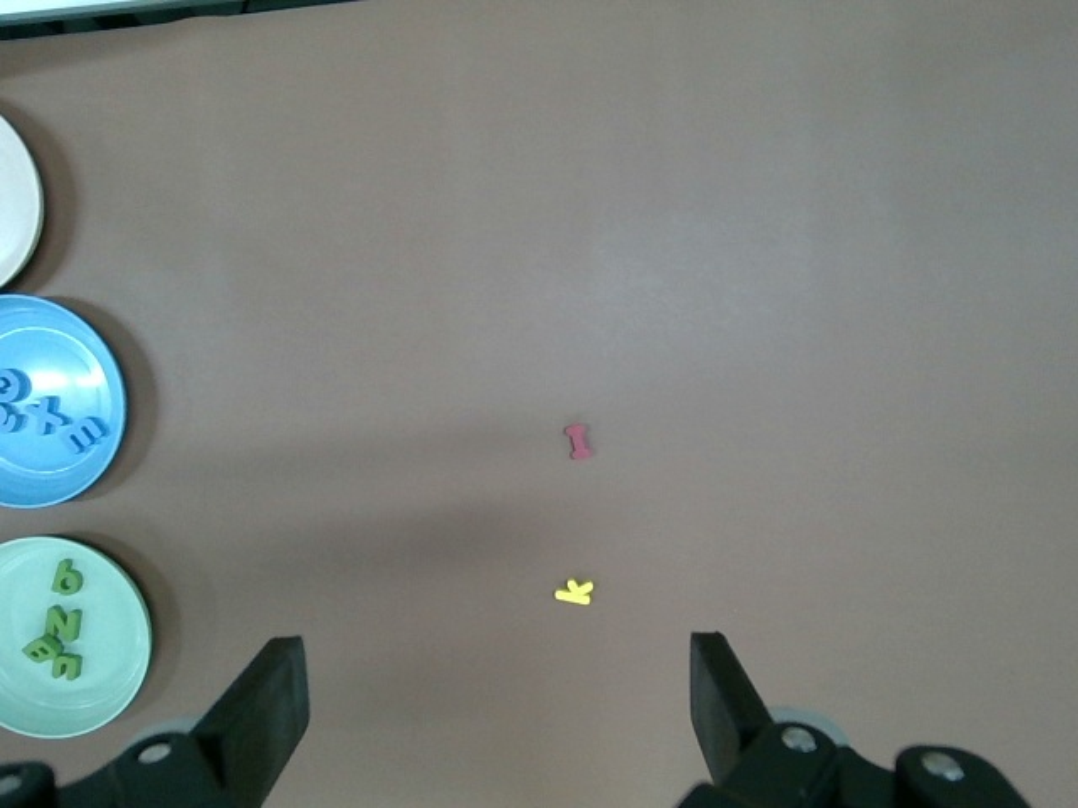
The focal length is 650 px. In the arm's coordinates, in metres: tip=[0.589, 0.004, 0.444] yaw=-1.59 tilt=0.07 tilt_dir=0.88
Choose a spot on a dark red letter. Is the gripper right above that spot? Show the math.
Dark red letter: pixel (581, 443)
Where the gripper would land: (553, 435)
Error right in the picture ~ 0.026 m
Error up in the picture ~ -0.007 m
Picture right, in the arm's axes = (cos(yaw), sin(yaw)) = (cos(-1.59), sin(-1.59)) = (-0.019, -1.000)
Picture up, in the arm's axes = (-sin(yaw), cos(yaw)) = (1.000, -0.019)
Move = error right * picture right + error up * picture up = 0.026 * (-0.019, -1.000) + (-0.007) * (1.000, -0.019) = (-0.007, -0.026) m
Target = tip + move = (0.589, 0.004) + (-0.007, -0.026) = (0.582, -0.022) m
Length of the move = sqrt((-0.007)**2 + (-0.026)**2) = 0.027 m
Lined up (within 0.02 m)? 0.027 >= 0.02, so no
